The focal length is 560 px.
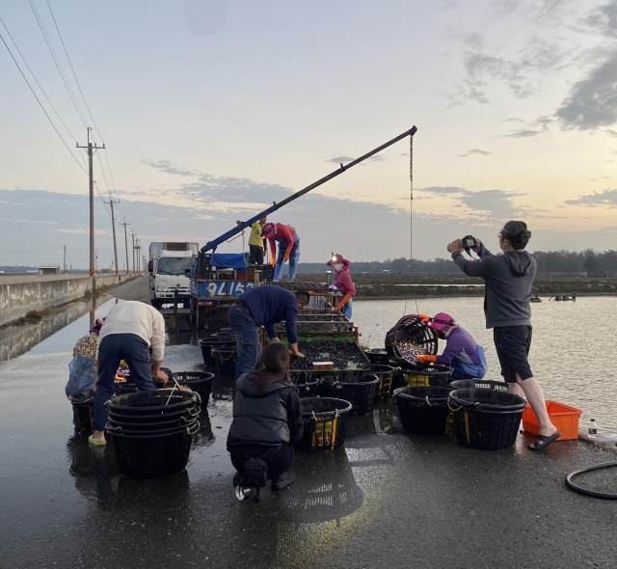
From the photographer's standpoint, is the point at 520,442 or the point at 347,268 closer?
the point at 520,442

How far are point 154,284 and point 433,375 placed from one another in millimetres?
21382

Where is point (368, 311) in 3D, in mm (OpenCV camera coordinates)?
(3798, 1732, 35531)

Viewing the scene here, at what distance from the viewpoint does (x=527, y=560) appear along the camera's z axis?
3621 millimetres

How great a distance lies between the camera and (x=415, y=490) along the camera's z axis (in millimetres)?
4828

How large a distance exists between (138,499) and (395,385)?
5189mm

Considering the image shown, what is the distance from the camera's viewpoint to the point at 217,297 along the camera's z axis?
1759 cm

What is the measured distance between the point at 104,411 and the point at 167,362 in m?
6.57

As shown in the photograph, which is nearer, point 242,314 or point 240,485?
point 240,485

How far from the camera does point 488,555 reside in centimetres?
368

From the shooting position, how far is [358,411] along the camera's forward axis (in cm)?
753

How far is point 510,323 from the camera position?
5.97 meters

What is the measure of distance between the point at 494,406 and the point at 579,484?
1.15m

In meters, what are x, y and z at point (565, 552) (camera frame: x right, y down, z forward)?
(1.70, 1.77, 3.72)

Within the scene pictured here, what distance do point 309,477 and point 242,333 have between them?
98.5 inches

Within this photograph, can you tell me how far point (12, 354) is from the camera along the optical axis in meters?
13.2

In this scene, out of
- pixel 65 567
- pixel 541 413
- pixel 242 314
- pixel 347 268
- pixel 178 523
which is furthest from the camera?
pixel 347 268

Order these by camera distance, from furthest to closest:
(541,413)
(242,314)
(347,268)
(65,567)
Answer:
(347,268), (242,314), (541,413), (65,567)

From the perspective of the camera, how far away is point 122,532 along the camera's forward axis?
400 cm

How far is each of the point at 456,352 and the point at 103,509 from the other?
5.45 m

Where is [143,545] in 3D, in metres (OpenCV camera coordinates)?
(-1.12, 1.76, 3.81)

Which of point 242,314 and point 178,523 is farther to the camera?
point 242,314

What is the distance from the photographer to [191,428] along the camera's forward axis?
5.15 metres
